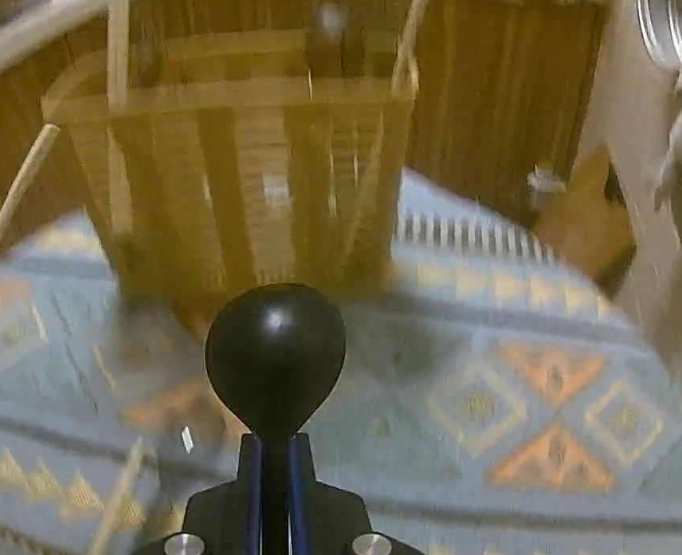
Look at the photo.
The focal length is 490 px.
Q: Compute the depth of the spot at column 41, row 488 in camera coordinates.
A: 21.6 cm.
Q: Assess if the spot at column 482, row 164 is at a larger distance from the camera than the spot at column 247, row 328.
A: Yes.
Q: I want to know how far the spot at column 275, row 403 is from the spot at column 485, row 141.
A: 126.5 cm.
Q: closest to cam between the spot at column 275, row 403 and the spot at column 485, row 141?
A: The spot at column 275, row 403.
